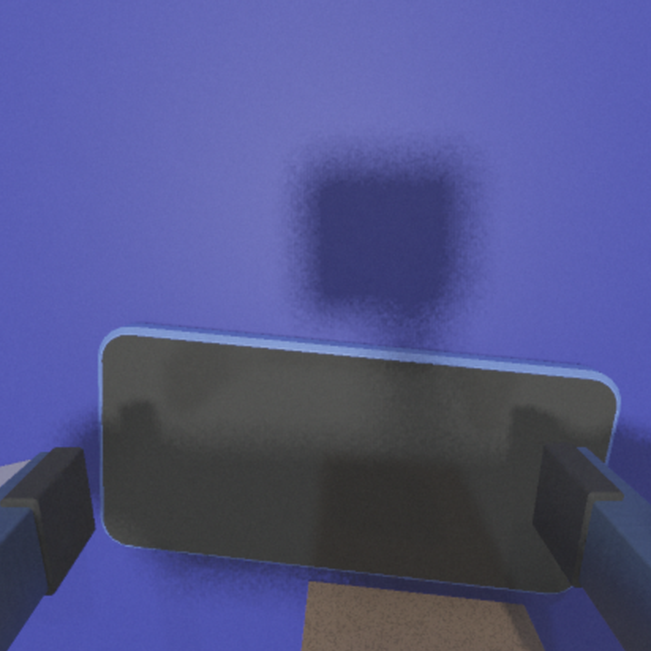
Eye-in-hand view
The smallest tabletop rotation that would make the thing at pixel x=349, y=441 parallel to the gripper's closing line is 5 deg.
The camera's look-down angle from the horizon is 77 deg.
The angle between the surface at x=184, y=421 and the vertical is 90 deg.
